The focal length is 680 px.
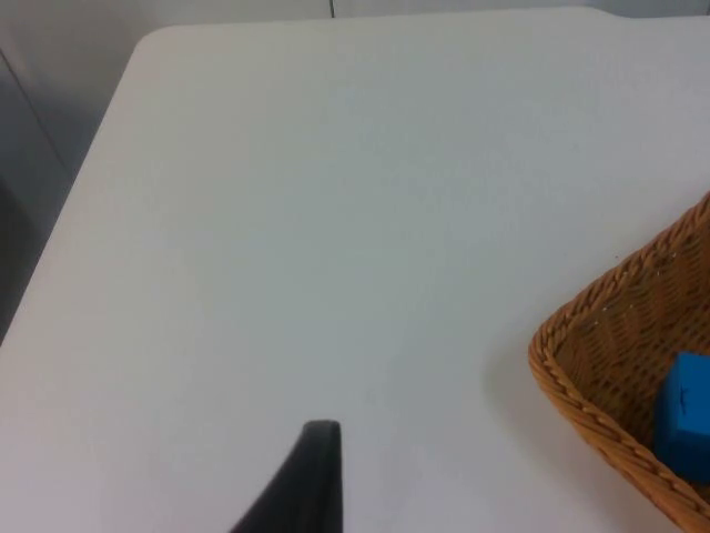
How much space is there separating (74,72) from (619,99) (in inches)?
24.43

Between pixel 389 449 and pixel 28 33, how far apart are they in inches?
26.29

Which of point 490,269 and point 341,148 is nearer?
point 490,269

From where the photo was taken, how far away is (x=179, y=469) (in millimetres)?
427

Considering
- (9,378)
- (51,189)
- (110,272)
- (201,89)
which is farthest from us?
(51,189)

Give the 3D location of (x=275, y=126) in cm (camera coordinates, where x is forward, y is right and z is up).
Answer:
(64.0, -7.8, 14.3)

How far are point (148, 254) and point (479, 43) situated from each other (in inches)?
15.57

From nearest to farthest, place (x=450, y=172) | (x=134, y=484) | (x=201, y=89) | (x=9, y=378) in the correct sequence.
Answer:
(x=134, y=484) → (x=9, y=378) → (x=450, y=172) → (x=201, y=89)

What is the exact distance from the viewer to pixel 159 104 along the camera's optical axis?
0.676 meters

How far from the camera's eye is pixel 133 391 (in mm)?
465

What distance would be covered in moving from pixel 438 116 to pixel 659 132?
0.190 metres

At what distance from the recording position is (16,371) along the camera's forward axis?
0.484m

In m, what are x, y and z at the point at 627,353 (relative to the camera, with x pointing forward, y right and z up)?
(0.441, 0.173, -0.048)

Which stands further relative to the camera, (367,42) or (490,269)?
(367,42)

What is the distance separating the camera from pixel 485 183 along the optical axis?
567 millimetres

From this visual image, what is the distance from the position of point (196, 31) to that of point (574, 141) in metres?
0.430

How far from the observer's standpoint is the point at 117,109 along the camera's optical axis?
677mm

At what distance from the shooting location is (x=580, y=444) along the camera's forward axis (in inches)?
16.35

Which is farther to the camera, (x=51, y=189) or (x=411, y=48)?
(x=51, y=189)

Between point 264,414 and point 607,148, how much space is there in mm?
365

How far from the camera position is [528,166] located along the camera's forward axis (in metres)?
0.576

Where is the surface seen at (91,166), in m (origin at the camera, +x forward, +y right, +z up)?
(0.623, -0.243, 0.103)

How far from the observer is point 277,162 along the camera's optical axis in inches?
23.84
